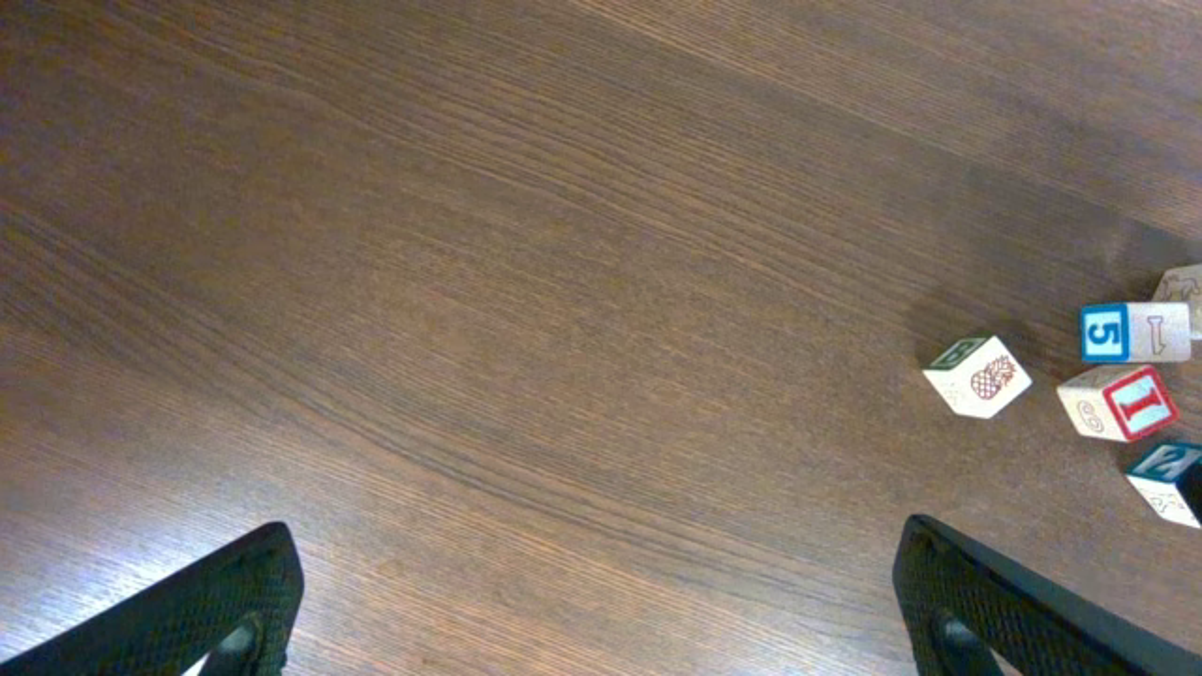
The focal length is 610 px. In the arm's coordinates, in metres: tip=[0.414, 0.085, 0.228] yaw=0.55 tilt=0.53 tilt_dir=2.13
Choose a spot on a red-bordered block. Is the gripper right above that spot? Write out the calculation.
Red-bordered block: pixel (1140, 404)
Going straight down, the gripper lands at: (601, 432)
Offset right in the image ≈ 0.270 m
Offset up in the image ≈ 0.019 m
Image right, in the arm's axes = (cos(yaw), sin(yaw)) = (cos(0.55), sin(0.55)) = (0.853, 0.523)
Image up, in the arm's axes = (-sin(yaw), cos(yaw)) = (-0.523, 0.853)
Move = offset right × image right + offset up × image up = 0.270 × (0.853, 0.523) + 0.019 × (-0.523, 0.853) = (0.220, 0.157) m
New position = tip + move = (0.414, 0.085) + (0.220, 0.157) = (0.634, 0.242) m
Distance to move = √(0.220² + 0.157²) = 0.270 m
Lined up (within 0.02 m)? 0.270 ≥ 0.02, so no
